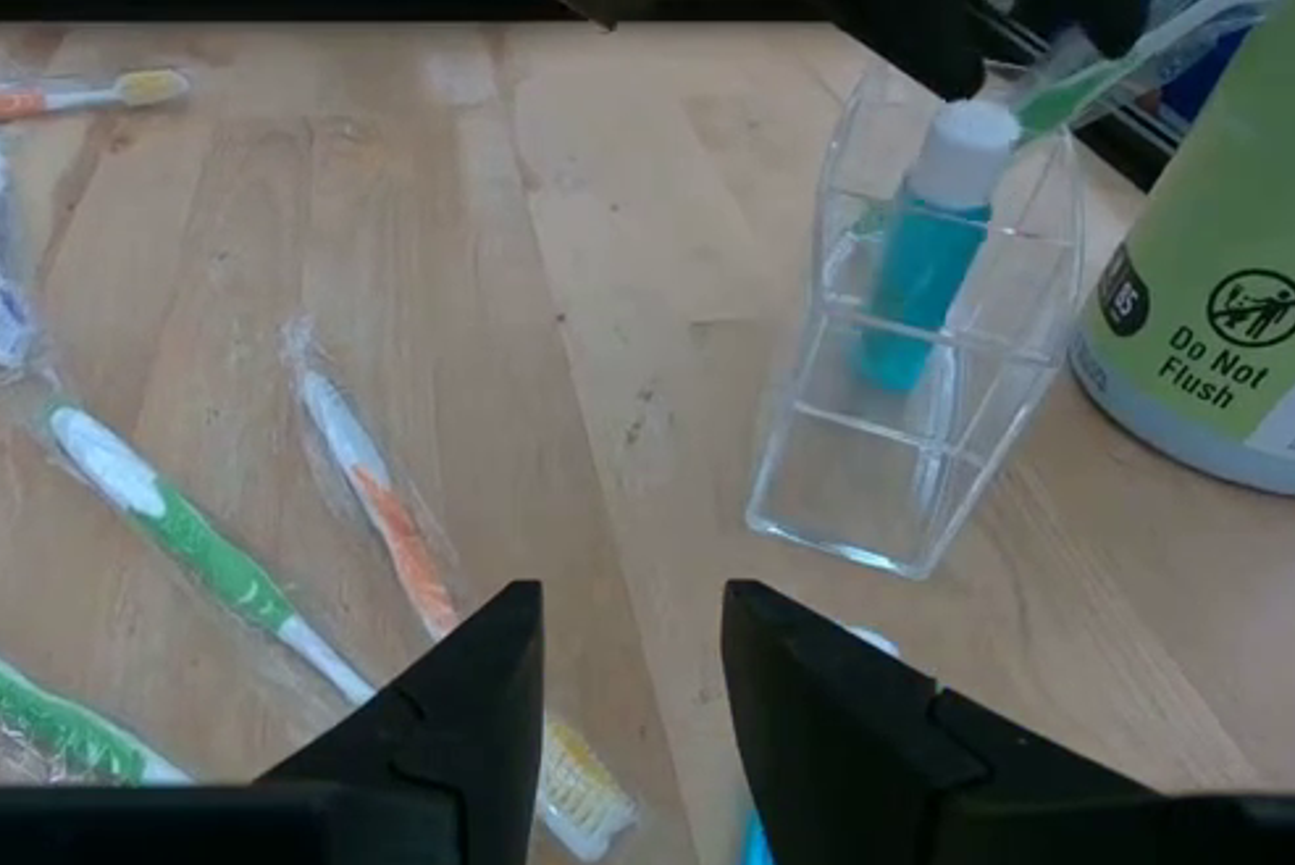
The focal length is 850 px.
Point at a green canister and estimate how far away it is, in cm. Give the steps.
Location: (1256, 240)
Edges: (1228, 67), (1228, 479)
Apparent span = 479 - 67 = 412 px
Physical span ~ 12.2 cm
Depth = focal length * physical span / apparent span = 850 * 12.2 / 412 = 25.2 cm
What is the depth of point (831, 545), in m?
0.245
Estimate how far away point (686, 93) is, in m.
0.459
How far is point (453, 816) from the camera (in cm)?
5.5
